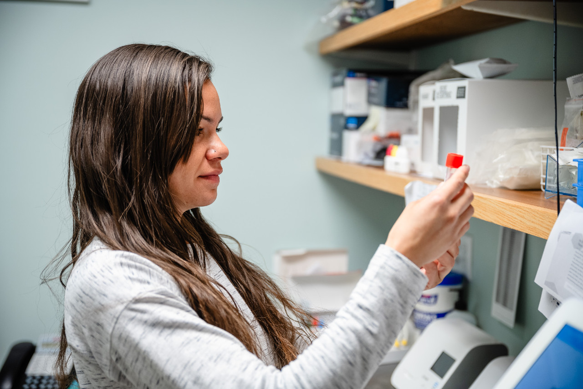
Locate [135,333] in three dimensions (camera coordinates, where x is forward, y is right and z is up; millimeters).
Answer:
(575, -195, -172)

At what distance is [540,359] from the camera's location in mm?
576

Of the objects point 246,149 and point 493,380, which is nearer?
point 493,380

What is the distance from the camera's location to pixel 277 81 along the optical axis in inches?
70.1

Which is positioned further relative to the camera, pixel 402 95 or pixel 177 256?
pixel 402 95

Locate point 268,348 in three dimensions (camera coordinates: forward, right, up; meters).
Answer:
(0.82, -0.04, -0.27)

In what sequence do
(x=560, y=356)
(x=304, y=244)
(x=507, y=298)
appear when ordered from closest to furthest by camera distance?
(x=560, y=356) < (x=507, y=298) < (x=304, y=244)

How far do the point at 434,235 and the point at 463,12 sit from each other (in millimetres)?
741

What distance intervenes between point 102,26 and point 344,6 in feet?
2.76

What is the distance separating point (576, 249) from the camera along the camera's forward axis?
64cm

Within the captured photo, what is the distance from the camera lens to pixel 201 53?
1672 mm

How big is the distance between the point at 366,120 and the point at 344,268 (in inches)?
24.7

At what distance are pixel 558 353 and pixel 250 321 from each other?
482mm

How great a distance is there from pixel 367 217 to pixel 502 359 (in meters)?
0.86

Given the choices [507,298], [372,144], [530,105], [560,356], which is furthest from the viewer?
[372,144]

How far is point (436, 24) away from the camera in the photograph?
1.29 m

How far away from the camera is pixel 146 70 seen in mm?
716

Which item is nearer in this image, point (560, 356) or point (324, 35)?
point (560, 356)

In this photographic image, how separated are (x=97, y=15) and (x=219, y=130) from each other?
41.2 inches

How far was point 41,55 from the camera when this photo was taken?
5.15 feet

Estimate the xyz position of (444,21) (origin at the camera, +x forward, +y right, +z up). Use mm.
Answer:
(1245, 413, 465)

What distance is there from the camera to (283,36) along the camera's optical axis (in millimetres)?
1766

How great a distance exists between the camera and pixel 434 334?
1.31 metres
